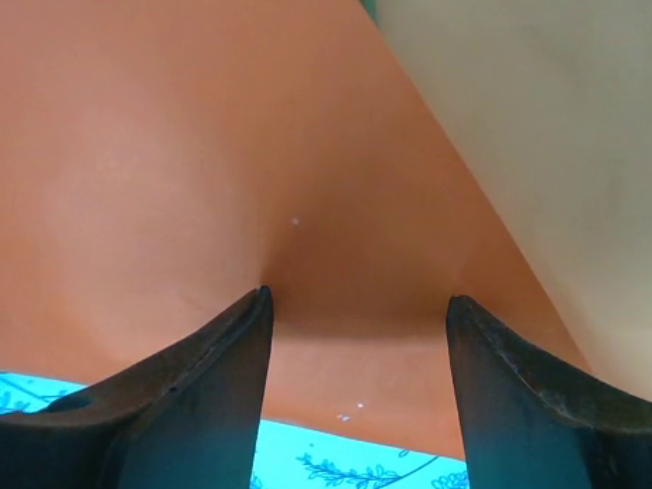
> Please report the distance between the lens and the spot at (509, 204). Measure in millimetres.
150
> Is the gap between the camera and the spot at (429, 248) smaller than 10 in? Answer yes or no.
Yes
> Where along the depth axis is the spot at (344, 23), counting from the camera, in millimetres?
137
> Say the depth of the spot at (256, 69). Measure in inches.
5.6
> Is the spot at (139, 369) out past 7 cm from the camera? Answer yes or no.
Yes
